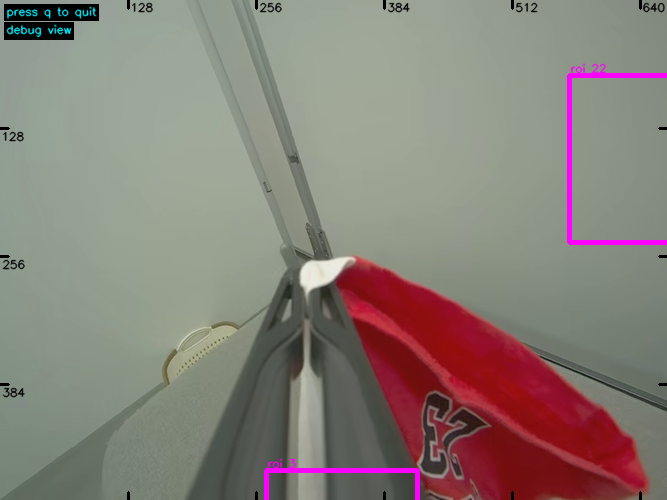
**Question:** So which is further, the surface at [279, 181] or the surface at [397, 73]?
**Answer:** the surface at [279, 181]

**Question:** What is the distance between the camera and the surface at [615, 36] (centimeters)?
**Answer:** 40.8 centimeters

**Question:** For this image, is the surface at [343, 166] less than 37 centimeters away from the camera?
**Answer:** no

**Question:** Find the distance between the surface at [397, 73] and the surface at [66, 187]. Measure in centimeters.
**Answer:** 70.1 centimeters

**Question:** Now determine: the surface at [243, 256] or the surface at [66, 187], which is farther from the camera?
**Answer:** the surface at [243, 256]

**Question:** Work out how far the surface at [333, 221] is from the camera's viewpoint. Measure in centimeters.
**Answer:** 102.4 centimeters

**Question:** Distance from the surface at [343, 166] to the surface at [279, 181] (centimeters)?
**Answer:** 23.2 centimeters

